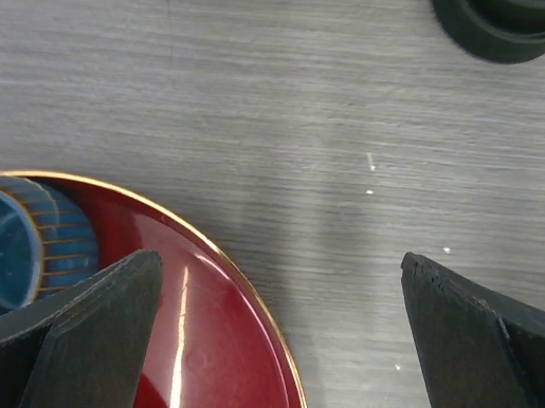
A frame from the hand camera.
the red plate at pixel (216, 381) depth estimate (cm) = 22.9
the spot at pixel (399, 265) observed depth (cm) = 23.4
line length the spot at pixel (54, 35) to the red plate at pixel (216, 381) (cm) = 22.4
depth to the spot at pixel (4, 379) (cm) = 6.9
lens-to-spot at pixel (454, 72) distance (cm) = 24.1
